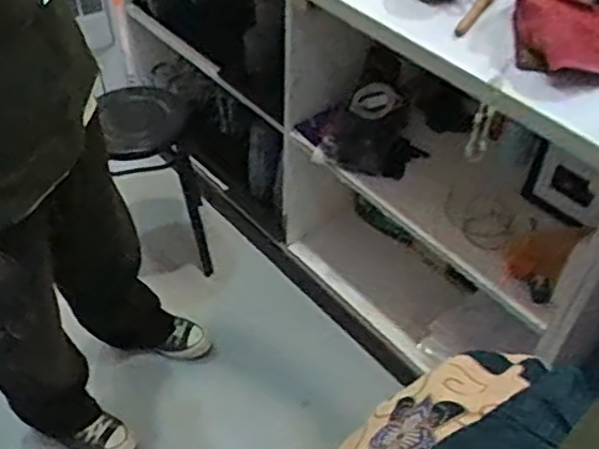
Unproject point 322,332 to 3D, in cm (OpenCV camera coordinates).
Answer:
(5.7, 27.6, 181.8)

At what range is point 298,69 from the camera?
1520 mm

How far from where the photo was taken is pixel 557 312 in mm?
1294

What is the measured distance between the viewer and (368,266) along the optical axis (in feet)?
5.90

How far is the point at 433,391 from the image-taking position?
11.34 inches

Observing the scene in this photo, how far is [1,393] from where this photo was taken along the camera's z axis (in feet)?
4.90

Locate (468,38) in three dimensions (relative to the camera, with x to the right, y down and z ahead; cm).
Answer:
(24.4, -27.1, 112.6)

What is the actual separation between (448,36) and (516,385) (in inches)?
37.39

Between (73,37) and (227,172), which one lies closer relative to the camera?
(73,37)

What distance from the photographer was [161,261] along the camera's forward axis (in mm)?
1986

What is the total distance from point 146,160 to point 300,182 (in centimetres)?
42.4

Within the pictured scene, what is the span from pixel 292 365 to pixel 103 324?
48.9 centimetres

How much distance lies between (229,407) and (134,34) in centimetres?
119.6

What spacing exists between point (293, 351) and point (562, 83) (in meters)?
0.98

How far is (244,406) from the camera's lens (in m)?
1.74

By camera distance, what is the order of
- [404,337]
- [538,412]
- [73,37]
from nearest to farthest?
[538,412] → [73,37] → [404,337]

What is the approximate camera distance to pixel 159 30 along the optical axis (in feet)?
6.43

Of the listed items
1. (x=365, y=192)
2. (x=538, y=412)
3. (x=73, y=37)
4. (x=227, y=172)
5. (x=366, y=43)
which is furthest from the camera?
(x=227, y=172)

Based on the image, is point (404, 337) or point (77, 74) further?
point (404, 337)

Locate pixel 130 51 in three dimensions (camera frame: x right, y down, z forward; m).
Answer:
(-0.535, -0.546, 2.246)

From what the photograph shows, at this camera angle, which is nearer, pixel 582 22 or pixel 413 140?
pixel 582 22

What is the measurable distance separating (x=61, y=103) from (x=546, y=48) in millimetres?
683

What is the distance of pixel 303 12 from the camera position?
1.36 m
